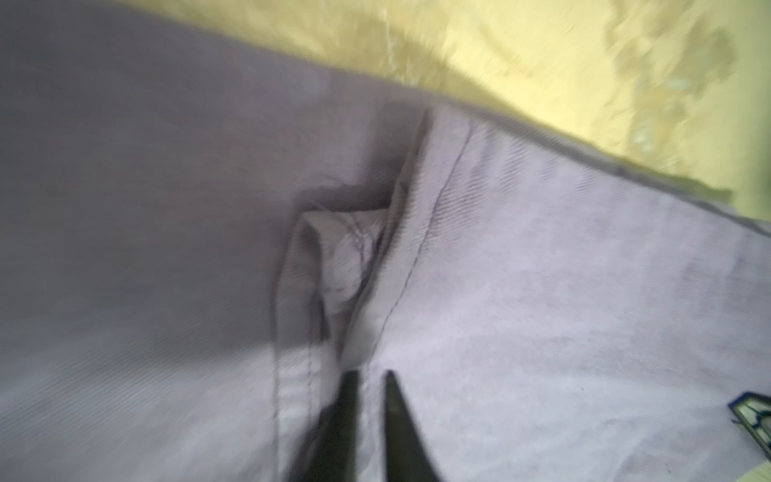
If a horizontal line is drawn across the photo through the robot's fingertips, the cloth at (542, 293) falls above it.
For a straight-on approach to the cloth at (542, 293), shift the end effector 8.0 cm right and 0.6 cm up.
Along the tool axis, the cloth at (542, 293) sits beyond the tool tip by 4.1 cm.
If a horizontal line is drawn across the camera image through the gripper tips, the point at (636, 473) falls below it.
